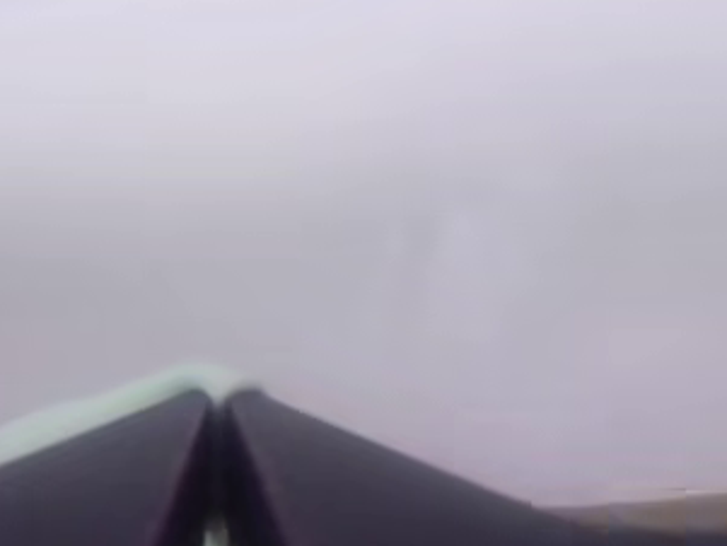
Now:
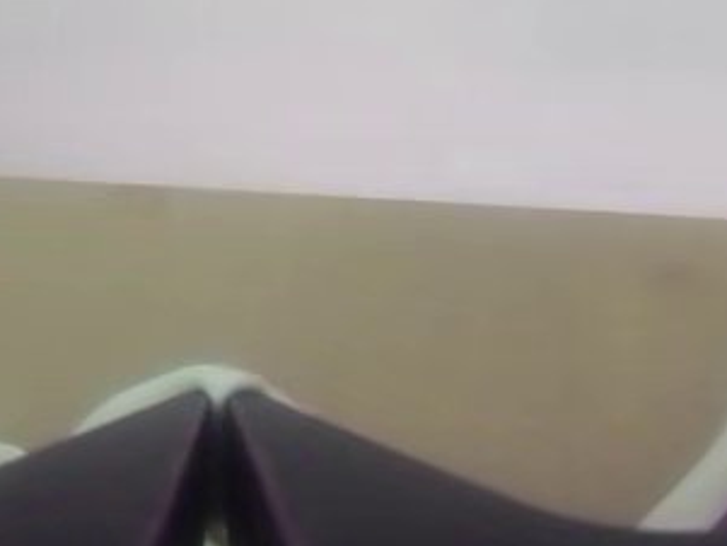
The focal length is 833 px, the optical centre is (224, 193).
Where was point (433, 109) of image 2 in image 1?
[407, 375]
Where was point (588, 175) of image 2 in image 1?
[574, 413]
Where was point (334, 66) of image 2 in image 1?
[298, 345]
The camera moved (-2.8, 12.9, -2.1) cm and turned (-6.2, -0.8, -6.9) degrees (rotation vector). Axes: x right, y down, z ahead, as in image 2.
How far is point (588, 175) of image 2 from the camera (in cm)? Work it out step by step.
Match in image 1: (574, 413)
Lens distortion: too large to triangulate
Estimated depth ≈ 52.8 cm
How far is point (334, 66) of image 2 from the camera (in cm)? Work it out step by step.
Match in image 1: (298, 345)
Lens distortion: small
Corrected for the turn = (298, 345) rotated by (6.2, 0.8, 6.9) degrees = (295, 262)
Disparity in y = 262 - 66 = 196 px
Pixels from centre = 262 - 193 = 69 px
Depth = (focal length × move down - pixels from centre × move ahead) / disparity = (833 × 12.9 - 69 × (-2.1)) / 196 = (10745.7 - (-144.9)) / 196 = 10890.6 / 196 = 55.6 cm
